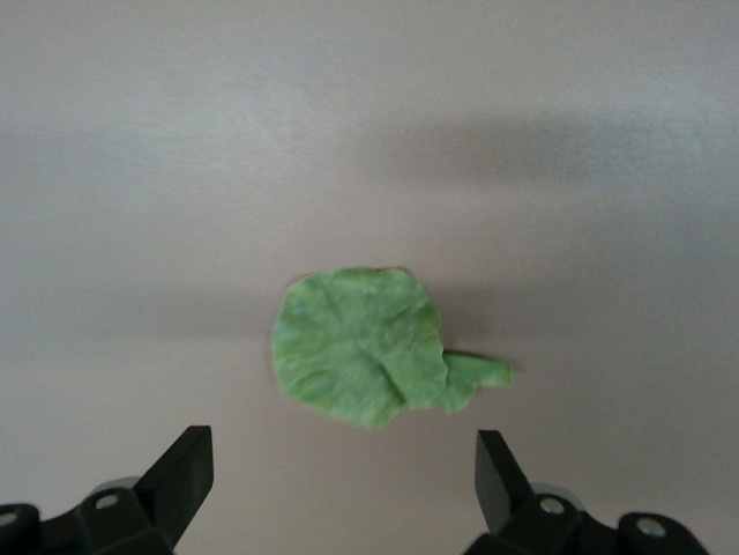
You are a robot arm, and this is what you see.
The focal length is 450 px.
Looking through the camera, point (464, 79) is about 24.0 centimeters away.
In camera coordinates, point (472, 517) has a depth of 32.9 centimeters.
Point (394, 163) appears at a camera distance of 25.5 centimeters.
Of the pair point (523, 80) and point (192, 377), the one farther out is point (192, 377).
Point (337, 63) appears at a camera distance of 24.0 centimeters.
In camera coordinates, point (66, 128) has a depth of 25.5 centimeters.
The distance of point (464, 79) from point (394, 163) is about 5.8 centimeters.
